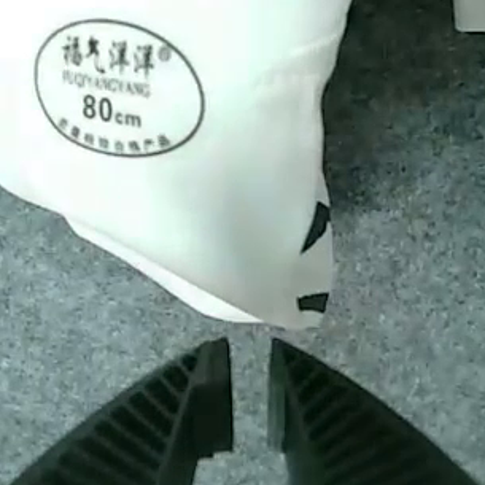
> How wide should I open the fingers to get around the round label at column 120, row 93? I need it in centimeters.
About 2.1 cm
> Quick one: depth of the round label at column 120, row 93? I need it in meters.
About 0.115 m
